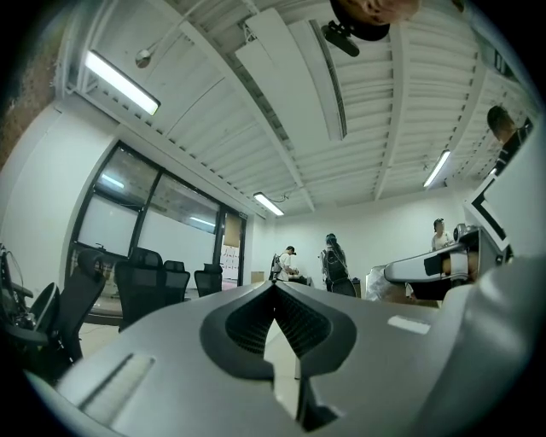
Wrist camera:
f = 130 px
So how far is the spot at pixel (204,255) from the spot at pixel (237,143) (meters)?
2.206

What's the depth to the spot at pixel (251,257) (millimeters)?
3314

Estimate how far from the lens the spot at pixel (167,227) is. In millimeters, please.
1859

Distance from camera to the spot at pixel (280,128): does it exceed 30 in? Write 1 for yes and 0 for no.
1

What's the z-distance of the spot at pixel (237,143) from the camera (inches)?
72.9

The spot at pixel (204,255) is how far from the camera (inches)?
94.9

